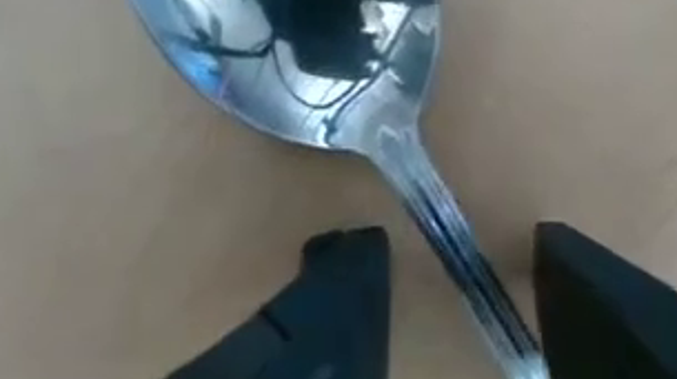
I want to know how far pixel (469, 7) is from the camera.
=> 9.2 centimetres
Camera-to-pixel (116, 187) range?
=> 9.5 centimetres
What's the distance to pixel (529, 100) from the camera position?
=> 9.4 centimetres
How far does pixel (245, 289) sit from pixel (507, 267)?
=> 3.5 centimetres
What is the distance between pixel (602, 67) and pixel (114, 189), measured point to point?
=> 6.6 centimetres
Find the depth of pixel (245, 289).
=> 9.9 centimetres
how far away is pixel (602, 67) from the camera in this shot
=> 9.3 centimetres
Let me know the depth of pixel (507, 267).
=> 9.6 centimetres
